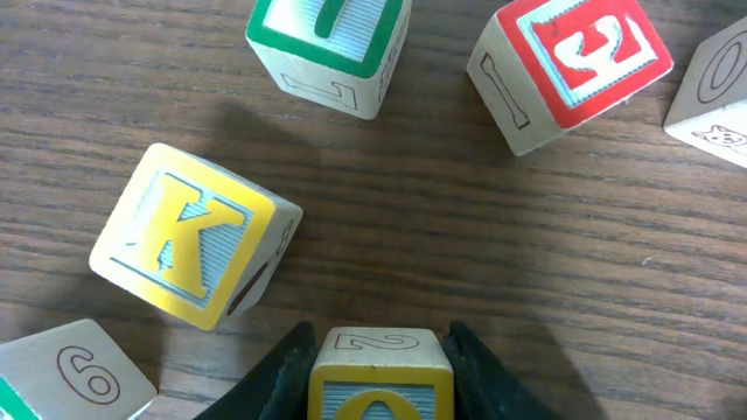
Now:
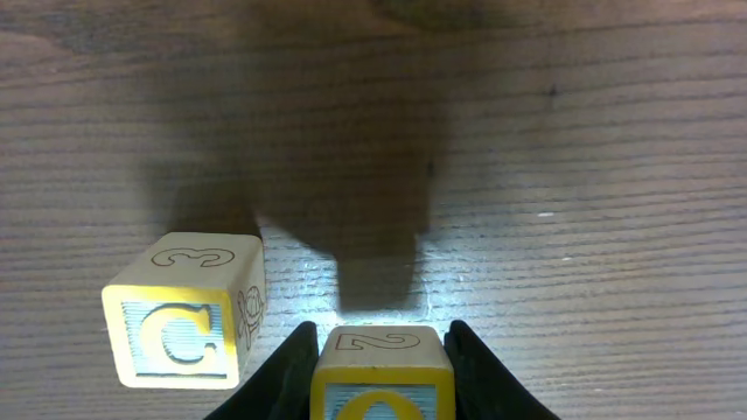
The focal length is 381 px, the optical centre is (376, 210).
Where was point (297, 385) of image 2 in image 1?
on the gripper
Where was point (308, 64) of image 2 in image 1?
out of view
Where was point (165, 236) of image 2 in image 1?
out of view
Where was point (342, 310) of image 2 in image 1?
out of view
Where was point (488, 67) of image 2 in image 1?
out of view
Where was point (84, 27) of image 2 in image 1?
out of view
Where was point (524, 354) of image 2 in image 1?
out of view
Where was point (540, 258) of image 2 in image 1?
out of view
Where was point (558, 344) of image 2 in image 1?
out of view
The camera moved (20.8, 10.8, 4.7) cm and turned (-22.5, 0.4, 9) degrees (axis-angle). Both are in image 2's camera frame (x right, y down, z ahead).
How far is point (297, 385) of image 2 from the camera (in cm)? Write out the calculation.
Match in image 1: it moves with the camera, so can't triangulate
Depth by eye ≈ 7.5 cm
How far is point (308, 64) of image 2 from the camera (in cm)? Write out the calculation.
Match in image 1: out of view, so can't triangulate
Depth by eye ≈ 9.9 cm
